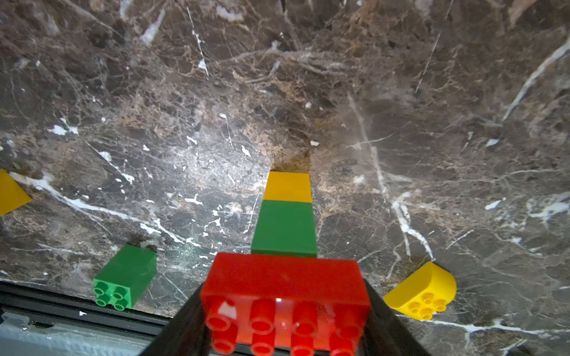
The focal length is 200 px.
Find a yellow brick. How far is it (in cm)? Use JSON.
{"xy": [288, 186], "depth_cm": 13.9}
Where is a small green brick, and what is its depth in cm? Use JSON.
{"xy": [124, 276], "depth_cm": 18.1}
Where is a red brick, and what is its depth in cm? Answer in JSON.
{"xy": [285, 287], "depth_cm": 7.6}
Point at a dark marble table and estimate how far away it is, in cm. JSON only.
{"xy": [400, 93], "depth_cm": 13.1}
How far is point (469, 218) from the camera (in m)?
0.170
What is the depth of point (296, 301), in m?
0.072
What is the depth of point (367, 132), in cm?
14.4
